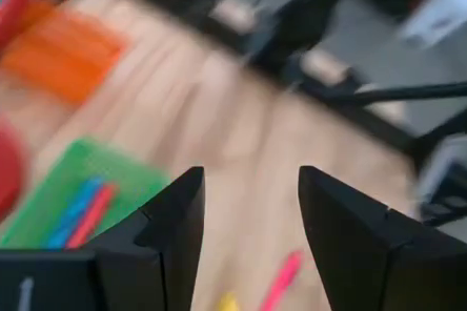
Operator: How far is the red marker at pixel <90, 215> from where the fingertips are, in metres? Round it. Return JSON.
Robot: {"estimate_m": 0.31}
